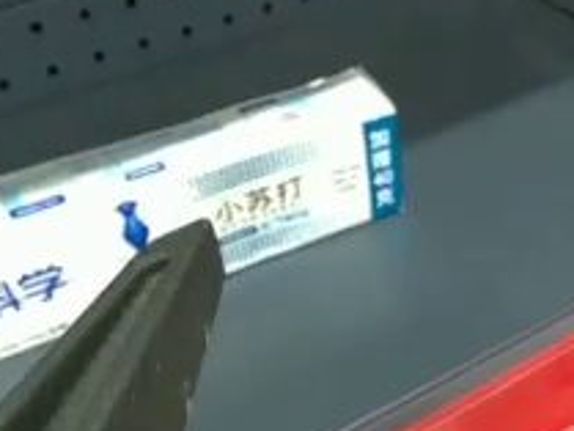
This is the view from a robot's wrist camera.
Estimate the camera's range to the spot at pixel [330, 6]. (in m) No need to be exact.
0.60m
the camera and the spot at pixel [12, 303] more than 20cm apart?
yep
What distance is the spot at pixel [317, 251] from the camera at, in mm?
404mm
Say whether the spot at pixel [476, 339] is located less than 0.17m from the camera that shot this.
nope
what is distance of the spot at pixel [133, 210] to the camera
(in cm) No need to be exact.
36cm
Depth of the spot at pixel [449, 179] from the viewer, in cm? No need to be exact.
43cm
